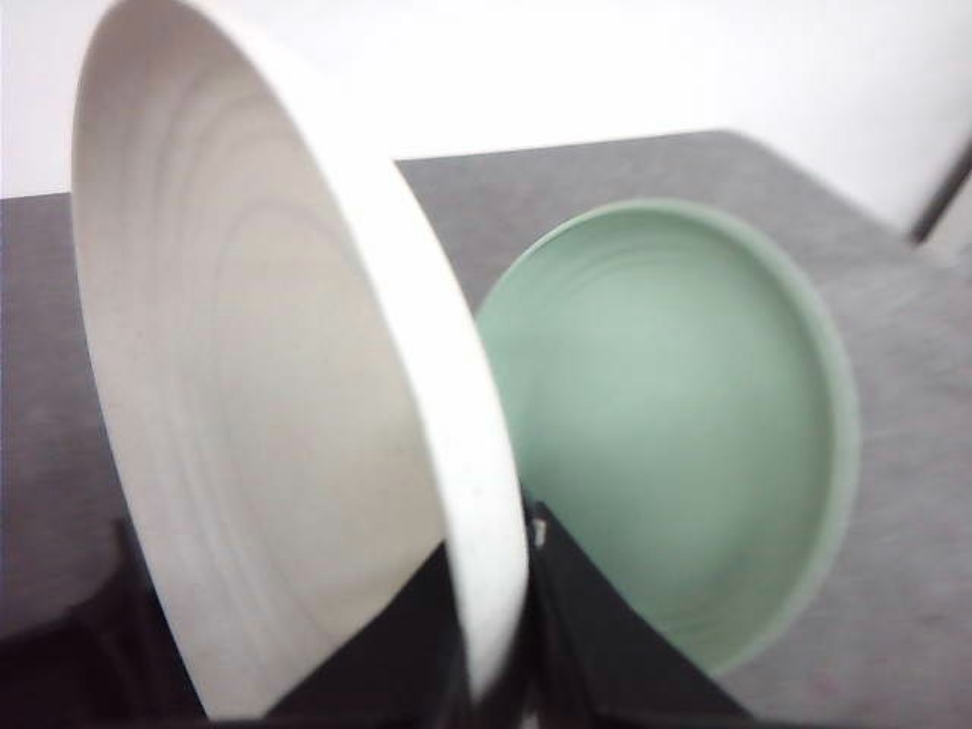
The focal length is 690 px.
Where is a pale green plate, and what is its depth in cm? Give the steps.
Position in the image: (673, 372)
Edges: (538, 243), (828, 562)
Size in the image = √((828 − 538)² + (562 − 243)²) = 431 px
Actual size ≈ 19.0 cm
Distance from the camera = focal length × actual size ÷ size in the image = 690 × 19.0 ÷ 431 = 30.4 cm
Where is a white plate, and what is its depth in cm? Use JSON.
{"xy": [301, 406], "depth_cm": 18.3}
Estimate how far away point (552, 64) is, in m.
0.676
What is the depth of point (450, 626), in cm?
8.6
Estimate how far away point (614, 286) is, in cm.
33.0
